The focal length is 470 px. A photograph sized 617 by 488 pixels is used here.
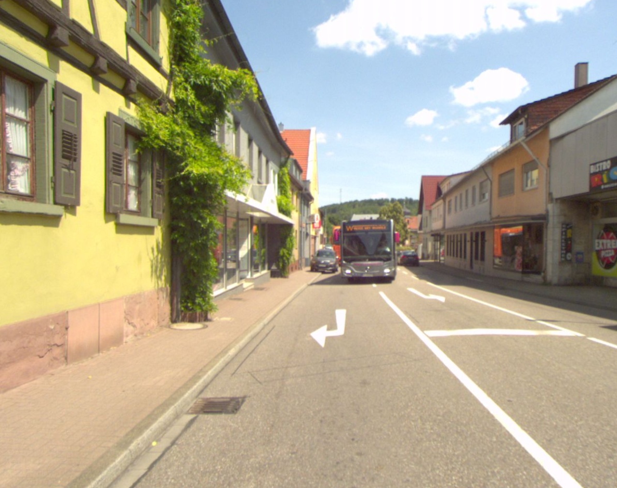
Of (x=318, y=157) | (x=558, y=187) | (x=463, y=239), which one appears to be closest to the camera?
(x=558, y=187)

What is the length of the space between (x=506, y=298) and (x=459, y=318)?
6592mm

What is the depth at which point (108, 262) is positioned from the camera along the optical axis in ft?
22.6

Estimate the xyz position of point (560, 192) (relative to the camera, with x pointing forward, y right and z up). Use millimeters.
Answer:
(18791, 10301, 2087)

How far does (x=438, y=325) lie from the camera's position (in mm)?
9861

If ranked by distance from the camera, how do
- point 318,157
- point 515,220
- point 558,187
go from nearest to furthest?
1. point 558,187
2. point 515,220
3. point 318,157

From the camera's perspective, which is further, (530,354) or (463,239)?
(463,239)

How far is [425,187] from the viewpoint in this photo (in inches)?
2529

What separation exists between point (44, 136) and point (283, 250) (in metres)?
21.0

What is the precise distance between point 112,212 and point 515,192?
21.7m

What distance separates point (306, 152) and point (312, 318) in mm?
38019

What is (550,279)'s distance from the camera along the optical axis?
19328mm

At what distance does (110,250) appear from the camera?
22.9ft

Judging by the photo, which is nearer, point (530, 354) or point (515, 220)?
point (530, 354)

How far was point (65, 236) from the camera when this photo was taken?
5942 mm

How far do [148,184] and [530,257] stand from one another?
20035 millimetres

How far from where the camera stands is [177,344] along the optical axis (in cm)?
808

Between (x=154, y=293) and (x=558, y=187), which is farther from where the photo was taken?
(x=558, y=187)

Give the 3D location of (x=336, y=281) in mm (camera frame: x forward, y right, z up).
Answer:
(24835, 1562, -2006)

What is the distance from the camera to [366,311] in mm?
12656

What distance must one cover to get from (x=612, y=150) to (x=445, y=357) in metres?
12.4

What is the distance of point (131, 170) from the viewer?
7.93 metres

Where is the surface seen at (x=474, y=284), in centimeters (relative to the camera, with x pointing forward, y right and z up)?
(2351, 851, -207)
